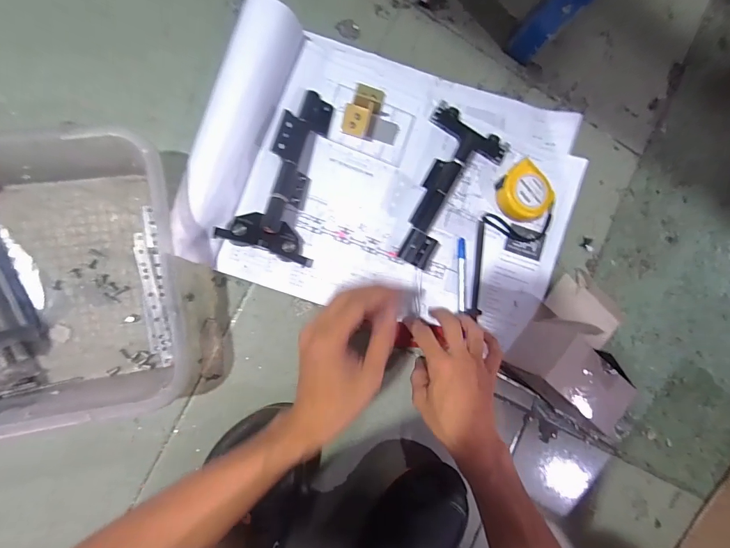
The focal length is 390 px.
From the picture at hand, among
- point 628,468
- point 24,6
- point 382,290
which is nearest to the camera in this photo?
point 382,290

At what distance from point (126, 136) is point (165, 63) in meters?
0.135

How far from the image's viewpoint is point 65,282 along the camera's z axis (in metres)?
0.423

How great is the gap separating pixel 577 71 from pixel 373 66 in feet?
0.892

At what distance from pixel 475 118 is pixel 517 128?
0.065 metres

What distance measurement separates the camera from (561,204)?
0.517 m

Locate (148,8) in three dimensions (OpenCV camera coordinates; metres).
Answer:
(-0.243, -0.296, 0.436)

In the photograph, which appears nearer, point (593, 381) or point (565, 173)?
point (593, 381)

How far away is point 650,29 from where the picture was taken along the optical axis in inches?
20.72

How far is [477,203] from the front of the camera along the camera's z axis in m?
0.505

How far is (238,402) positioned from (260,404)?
2.5 centimetres

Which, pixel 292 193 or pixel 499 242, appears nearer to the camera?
pixel 292 193

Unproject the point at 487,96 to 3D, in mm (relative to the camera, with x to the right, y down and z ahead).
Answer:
(158, -227, 500)

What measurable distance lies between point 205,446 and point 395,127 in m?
0.441

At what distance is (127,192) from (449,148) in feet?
1.247

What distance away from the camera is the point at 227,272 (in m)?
0.448

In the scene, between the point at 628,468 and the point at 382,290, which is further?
the point at 628,468

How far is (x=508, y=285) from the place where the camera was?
0.511 meters

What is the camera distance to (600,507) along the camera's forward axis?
0.541 meters

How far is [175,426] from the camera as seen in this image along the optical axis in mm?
444

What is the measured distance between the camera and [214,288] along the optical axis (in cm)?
45.2

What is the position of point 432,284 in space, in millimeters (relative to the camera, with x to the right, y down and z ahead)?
(86, 14, 493)

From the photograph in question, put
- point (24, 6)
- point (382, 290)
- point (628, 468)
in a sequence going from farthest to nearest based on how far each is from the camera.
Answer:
1. point (628, 468)
2. point (24, 6)
3. point (382, 290)
